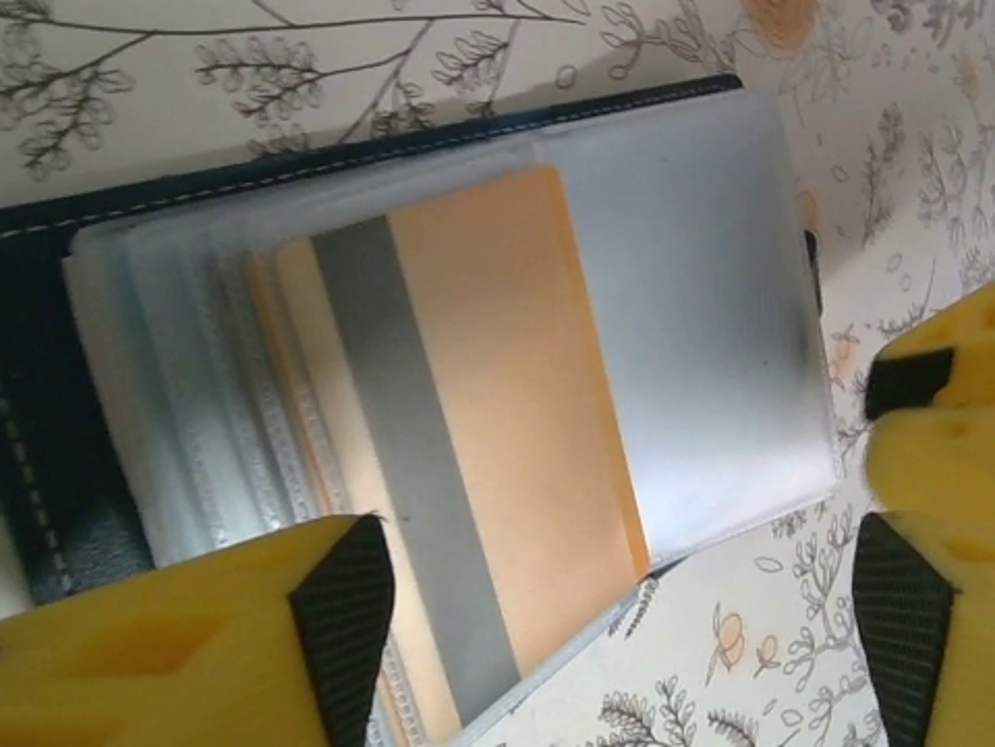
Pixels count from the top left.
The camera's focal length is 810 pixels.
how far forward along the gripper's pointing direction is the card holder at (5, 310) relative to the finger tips 1.7 cm
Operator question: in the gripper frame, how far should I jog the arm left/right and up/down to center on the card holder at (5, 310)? left 7.7 cm, up 2.2 cm
